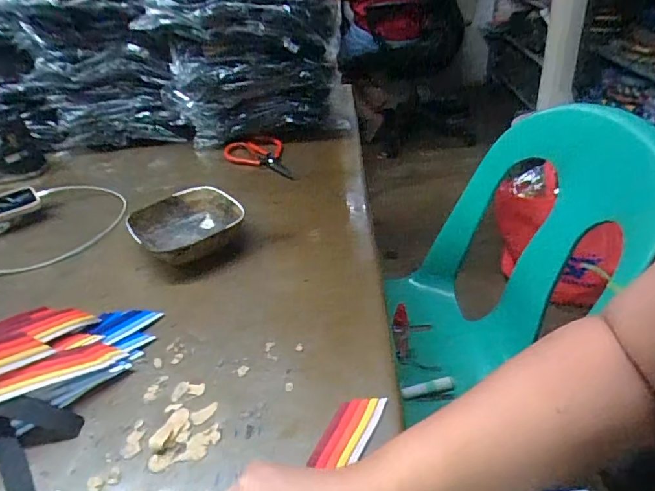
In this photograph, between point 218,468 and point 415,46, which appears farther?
point 415,46

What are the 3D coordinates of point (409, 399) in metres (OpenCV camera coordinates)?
(0.128, 0.245, 0.744)

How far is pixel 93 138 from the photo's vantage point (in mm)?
857

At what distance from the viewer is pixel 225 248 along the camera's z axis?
531 mm

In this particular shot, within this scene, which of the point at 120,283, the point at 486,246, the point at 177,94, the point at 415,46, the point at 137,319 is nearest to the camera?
the point at 137,319

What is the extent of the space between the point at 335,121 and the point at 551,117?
0.35 meters

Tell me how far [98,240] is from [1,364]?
0.851ft

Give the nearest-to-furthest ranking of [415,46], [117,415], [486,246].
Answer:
[117,415]
[486,246]
[415,46]

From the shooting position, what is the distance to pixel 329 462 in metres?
0.34

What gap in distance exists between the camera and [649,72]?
5.072 ft

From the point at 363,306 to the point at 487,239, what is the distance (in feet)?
4.30

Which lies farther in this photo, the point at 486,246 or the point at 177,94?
the point at 486,246

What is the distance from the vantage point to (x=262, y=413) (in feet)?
1.20

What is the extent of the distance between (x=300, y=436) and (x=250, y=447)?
38mm

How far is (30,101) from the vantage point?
819 millimetres

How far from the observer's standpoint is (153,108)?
0.83m

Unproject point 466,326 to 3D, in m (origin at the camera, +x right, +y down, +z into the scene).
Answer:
(0.247, 0.146, 0.849)

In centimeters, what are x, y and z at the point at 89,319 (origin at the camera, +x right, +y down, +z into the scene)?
(-24.0, 7.4, 44.9)

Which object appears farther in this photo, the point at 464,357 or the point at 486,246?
the point at 486,246

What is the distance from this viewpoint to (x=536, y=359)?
0.33 meters

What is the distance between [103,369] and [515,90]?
239.4 cm

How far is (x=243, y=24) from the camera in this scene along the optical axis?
66.9cm

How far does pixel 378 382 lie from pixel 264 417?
0.320 feet
